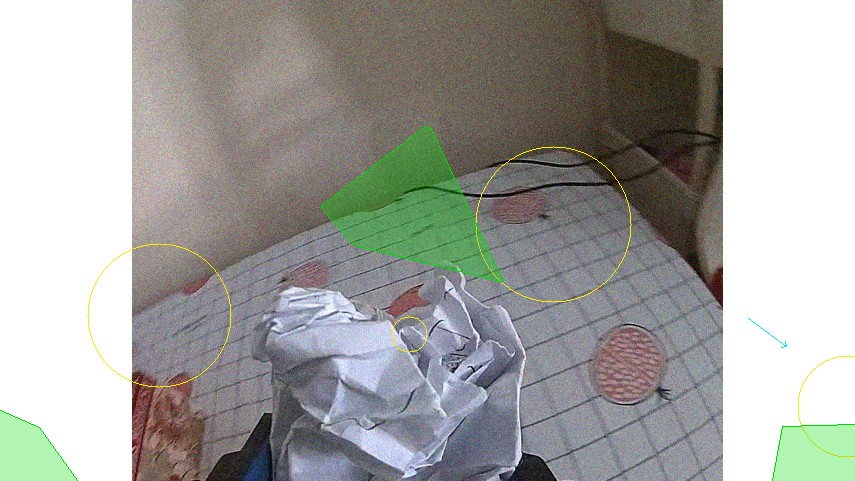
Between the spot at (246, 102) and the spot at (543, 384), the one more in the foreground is the spot at (543, 384).
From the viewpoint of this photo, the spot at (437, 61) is forty centimetres away.
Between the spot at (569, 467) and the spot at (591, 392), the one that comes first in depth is the spot at (569, 467).
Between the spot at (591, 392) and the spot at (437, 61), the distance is thirty-nine centimetres.
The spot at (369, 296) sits thirty-seven centimetres from the camera.
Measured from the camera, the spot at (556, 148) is forty-seven centimetres away.
